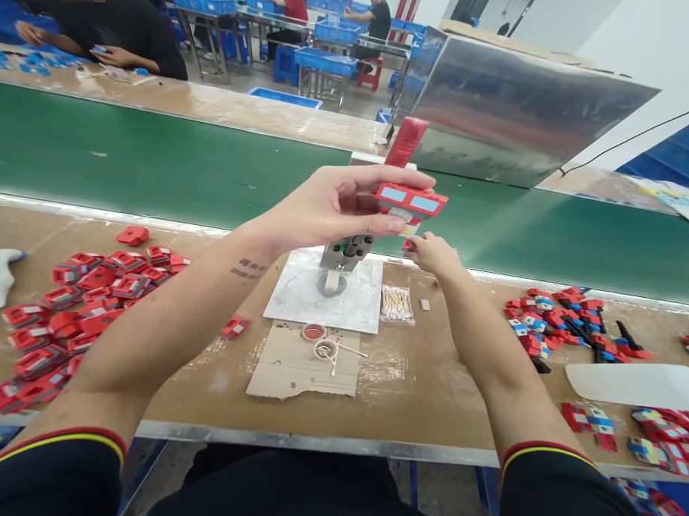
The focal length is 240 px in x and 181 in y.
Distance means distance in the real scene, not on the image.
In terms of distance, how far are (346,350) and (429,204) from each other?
13.82 inches

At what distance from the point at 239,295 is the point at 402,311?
336mm

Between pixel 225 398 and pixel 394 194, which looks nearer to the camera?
pixel 394 194

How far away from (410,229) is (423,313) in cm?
35.4

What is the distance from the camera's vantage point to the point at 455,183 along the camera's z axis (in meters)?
0.986

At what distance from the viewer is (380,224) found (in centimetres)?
17.4

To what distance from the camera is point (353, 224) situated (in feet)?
0.560

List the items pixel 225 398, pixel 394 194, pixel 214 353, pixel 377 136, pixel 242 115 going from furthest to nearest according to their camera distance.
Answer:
pixel 377 136 > pixel 242 115 > pixel 214 353 > pixel 225 398 > pixel 394 194

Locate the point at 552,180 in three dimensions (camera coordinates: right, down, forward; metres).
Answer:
(0.972, -0.482, 1.131)

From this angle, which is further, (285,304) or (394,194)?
(285,304)

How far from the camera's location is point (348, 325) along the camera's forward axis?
0.410 metres

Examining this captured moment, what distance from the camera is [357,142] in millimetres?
917

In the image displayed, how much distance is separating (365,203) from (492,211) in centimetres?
120.7

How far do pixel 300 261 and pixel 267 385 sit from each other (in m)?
0.274

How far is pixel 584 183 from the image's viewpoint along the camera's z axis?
1.248 meters

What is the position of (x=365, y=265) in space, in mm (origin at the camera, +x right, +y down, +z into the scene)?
(45, 20, 508)

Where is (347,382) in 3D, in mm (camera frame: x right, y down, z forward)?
(5, 257, 371)

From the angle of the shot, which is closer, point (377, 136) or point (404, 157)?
point (404, 157)

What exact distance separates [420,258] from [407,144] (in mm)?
311

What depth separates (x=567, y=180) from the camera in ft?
3.937

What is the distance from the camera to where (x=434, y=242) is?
1.535 feet

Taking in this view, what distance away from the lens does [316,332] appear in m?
0.404

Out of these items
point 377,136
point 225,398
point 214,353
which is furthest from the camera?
point 377,136
